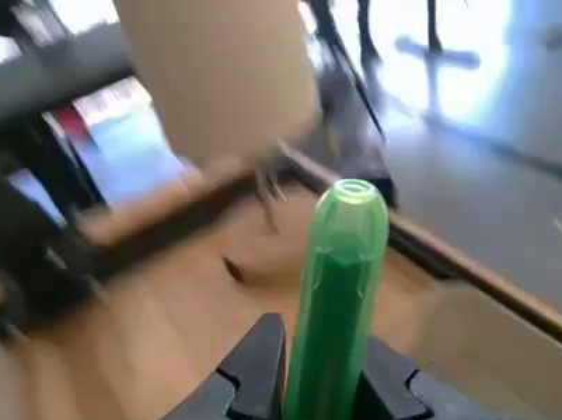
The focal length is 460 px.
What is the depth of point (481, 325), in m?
0.350
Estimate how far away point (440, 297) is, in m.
0.351
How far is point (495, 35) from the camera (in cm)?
300.5
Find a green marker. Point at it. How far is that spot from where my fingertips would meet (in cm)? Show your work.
Where the fingertips would meet: at (308, 330), depth ≈ 10.9 cm
Green marker: at (349, 221), depth ≈ 6.3 cm
Ahead = object depth - fingertip depth = 6.3 - 10.9 = -4.6 cm
Right of the fingertips ≈ 0.1 cm
Down from the fingertips ≈ -2.3 cm
Straight-line distance = √(ahead² + right² + down²) = √((-4.6)² + 0.1² + (-2.3)²) = 5.1 cm
